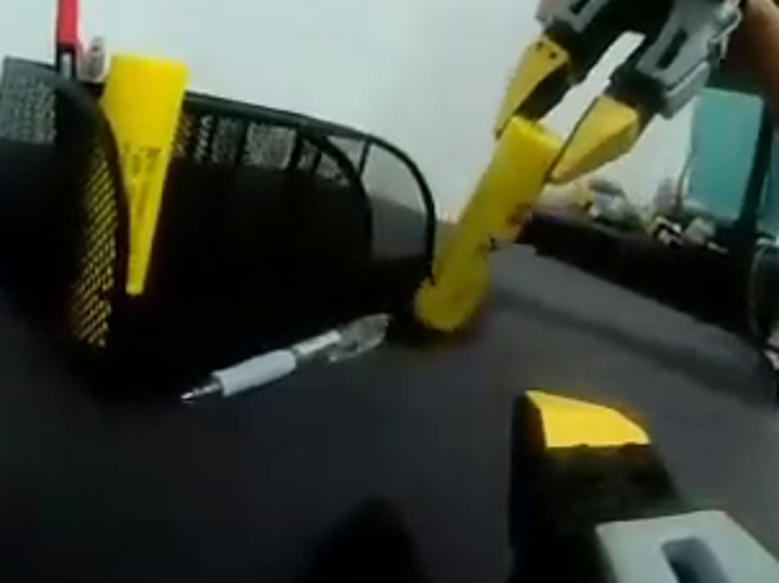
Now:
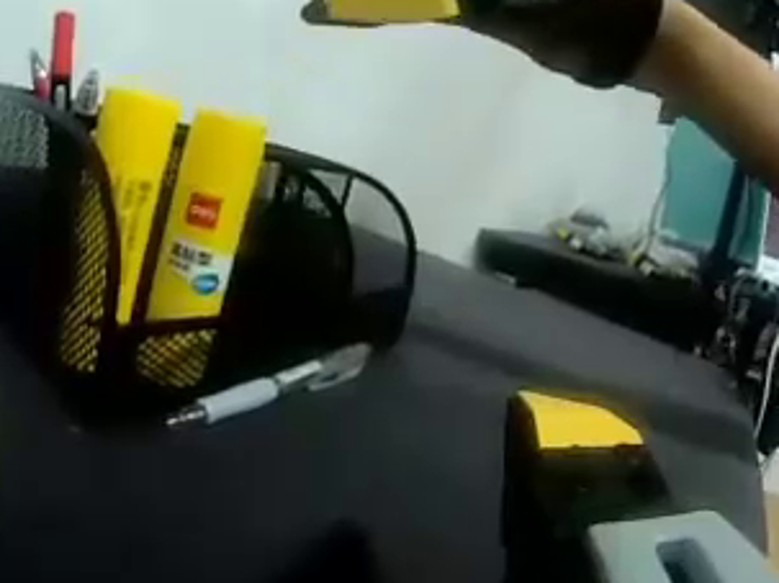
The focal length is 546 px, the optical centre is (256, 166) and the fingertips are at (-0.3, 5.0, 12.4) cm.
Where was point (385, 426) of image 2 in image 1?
[404, 398]
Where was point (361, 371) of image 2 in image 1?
[381, 340]
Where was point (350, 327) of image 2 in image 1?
[370, 296]
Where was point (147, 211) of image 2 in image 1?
[157, 179]
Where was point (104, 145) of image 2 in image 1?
[111, 112]
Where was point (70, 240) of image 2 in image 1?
[79, 212]
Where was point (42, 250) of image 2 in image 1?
[51, 225]
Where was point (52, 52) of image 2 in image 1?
[58, 20]
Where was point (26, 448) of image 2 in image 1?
[35, 424]
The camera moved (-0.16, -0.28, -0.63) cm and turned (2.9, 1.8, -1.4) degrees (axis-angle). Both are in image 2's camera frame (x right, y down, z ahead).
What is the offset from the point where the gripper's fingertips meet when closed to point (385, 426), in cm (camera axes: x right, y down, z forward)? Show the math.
Same point in image 1: (404, 398)
Lens distortion: too large to triangulate
Depth by eye ≈ 21.4 cm
Right of the camera ≈ 5.6 cm
Down from the camera ≈ 11.3 cm
From the fingertips = (right, down, depth) − fingertips = (5.6, 11.3, 21.4) − (-0.3, 5.0, 12.4) = (5.9, 6.3, 9.0) cm
Between the fingers? no
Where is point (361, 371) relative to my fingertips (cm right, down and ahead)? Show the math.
Same point in image 1: (381, 340)
Lens distortion: small
Without the rotation = (381, 340) rotated by (-2.9, -1.8, 1.4) degrees = (360, 373)
Disparity in y = 373 − 371 = 2 px, too small to triangulate
Depth by eye ≈ 26.9 cm
Right of the camera ≈ 5.5 cm
Down from the camera ≈ 10.8 cm
From the fingertips = (right, down, depth) − fingertips = (5.5, 10.8, 26.9) − (-0.3, 5.0, 12.4) = (5.8, 5.8, 14.5) cm
Between the fingers? no
